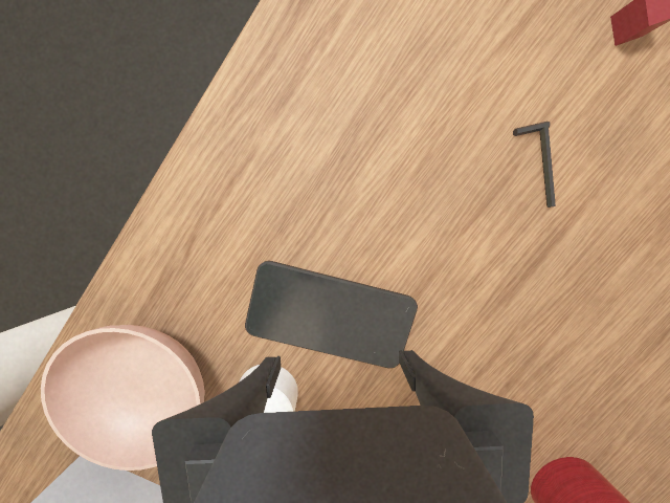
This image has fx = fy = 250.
Please check if the fingers are aligned to the phone within 30 millimetres. True or false? -> true
What's the distance between the gripper's fingertips and the cube near <639, 19>? No need to be exact. -> 309 millimetres
For a straight-on approach to the hex key, what lateral and vertical repositioning does the gripper need first? No need to be exact. -> right: 168 millimetres / up: 120 millimetres
how much further does the gripper need to advance to be level with the bowl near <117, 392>
No need to be exact. -> 92 millimetres
Tell me the distance from the camera to the phone. No need to be exact. -> 220 millimetres
Is the bowl leftward or rightward of the gripper? -> left
